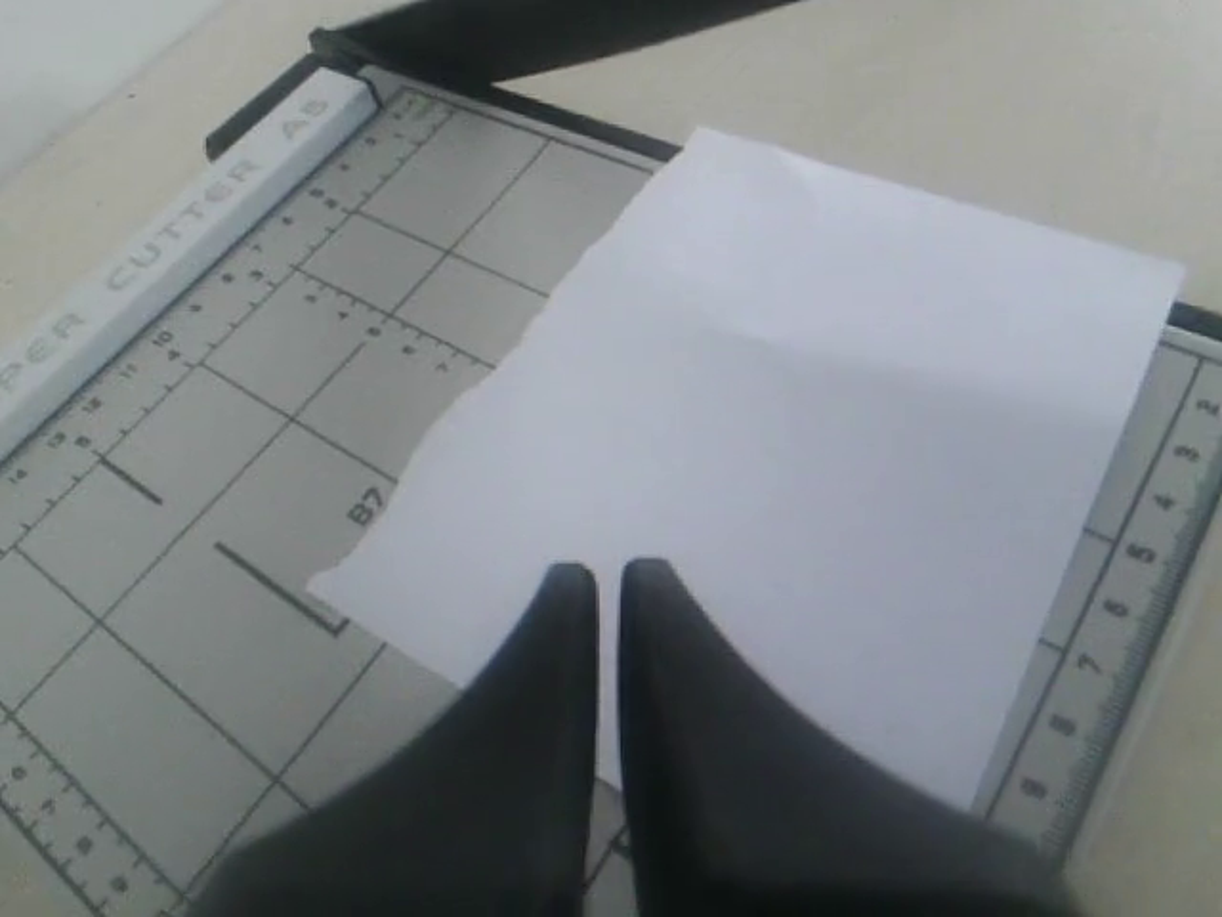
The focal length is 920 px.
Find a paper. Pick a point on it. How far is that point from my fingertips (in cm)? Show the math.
Where the fingertips would meet: at (595, 632), depth ≈ 12.1 cm
Paper: at (802, 423), depth ≈ 16.4 cm
Forward = object depth - fingertip depth = 16.4 - 12.1 = 4.3 cm
Right of the fingertips ≈ 3.7 cm
Down from the fingertips ≈ -2.7 cm
Distance = sqrt(forward^2 + right^2 + down^2) = sqrt(4.3^2 + 3.7^2 + (-2.7)^2) = 6.3 cm
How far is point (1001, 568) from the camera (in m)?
0.14
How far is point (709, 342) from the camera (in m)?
0.18
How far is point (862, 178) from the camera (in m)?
0.20
